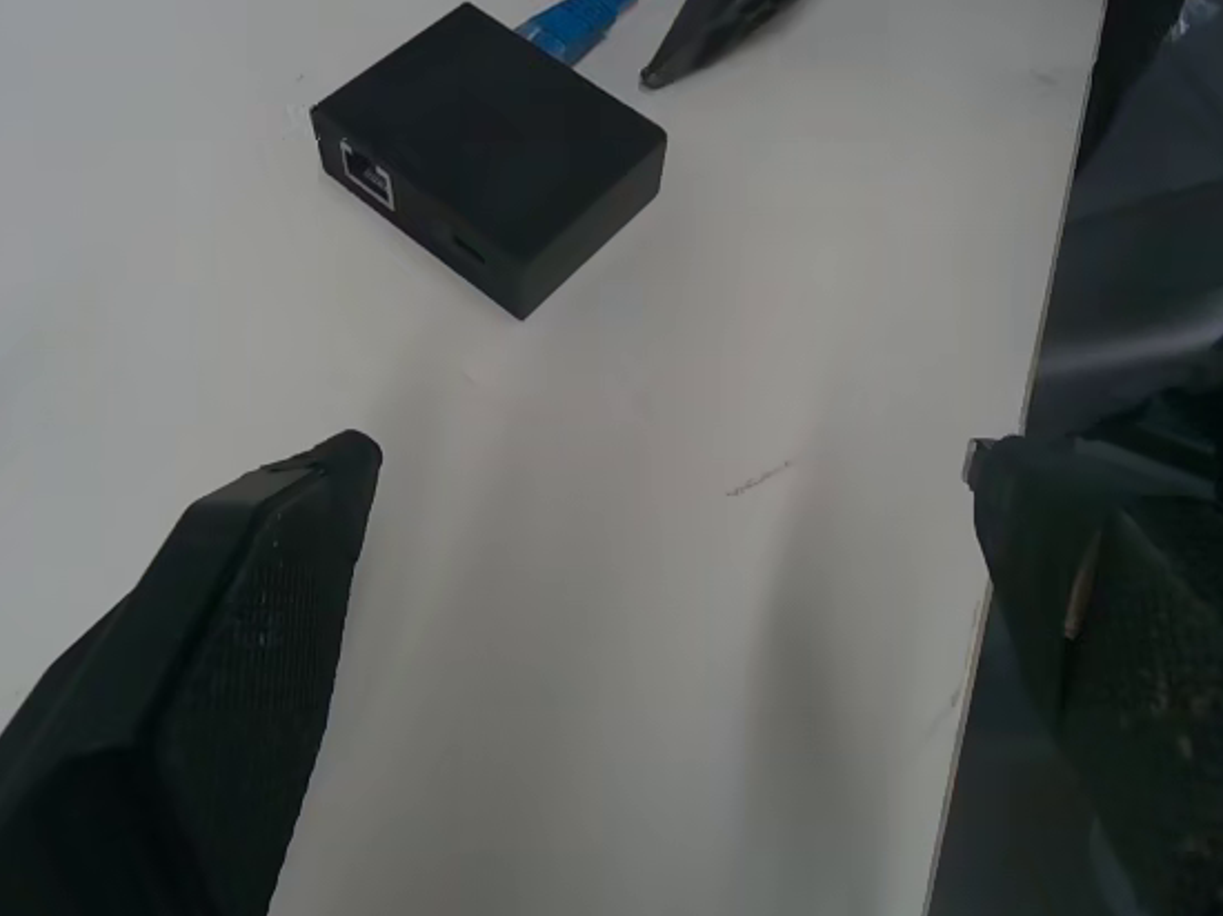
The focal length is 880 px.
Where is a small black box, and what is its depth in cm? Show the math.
Position in the image: (472, 138)
Endpoints: (379, 64), (608, 237)
Apparent size = √((608 − 379)² + (237 − 64)²) = 287 px
True size ≈ 5.8 cm
Depth = focal length × true size ÷ apparent size = 880 × 5.8 ÷ 287 = 17.8 cm
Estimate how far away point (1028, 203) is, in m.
0.21
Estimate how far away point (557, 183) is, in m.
0.17
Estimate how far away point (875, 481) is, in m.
0.16
